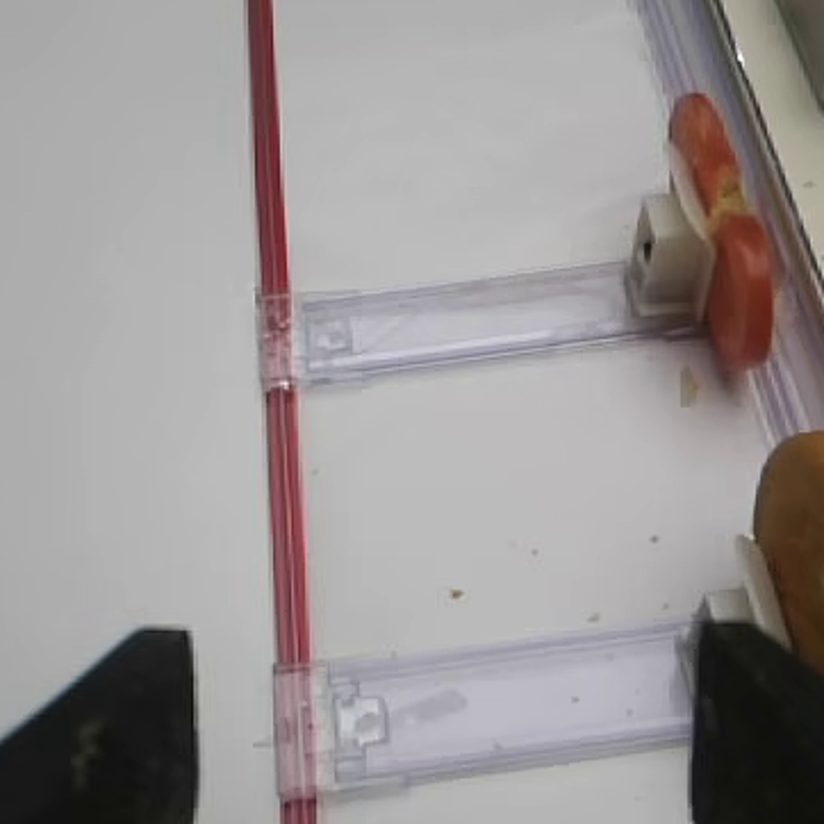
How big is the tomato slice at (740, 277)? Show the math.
Real span: about 4.7 cm
Opposite edges: (740, 215), (740, 369)
Span in pixels = 369 - 215 = 154 px
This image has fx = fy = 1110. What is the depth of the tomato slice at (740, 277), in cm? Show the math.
Distance = focal length * real span / span in pixels = 1110 * 4.7 / 154 = 33.9 cm
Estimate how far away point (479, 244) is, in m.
0.415
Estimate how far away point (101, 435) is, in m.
0.382
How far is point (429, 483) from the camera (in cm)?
36.6
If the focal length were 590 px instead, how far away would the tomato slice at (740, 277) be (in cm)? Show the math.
Distance = focal length * real span / span in pixels = 590 * 4.7 / 154 = 18.0 cm
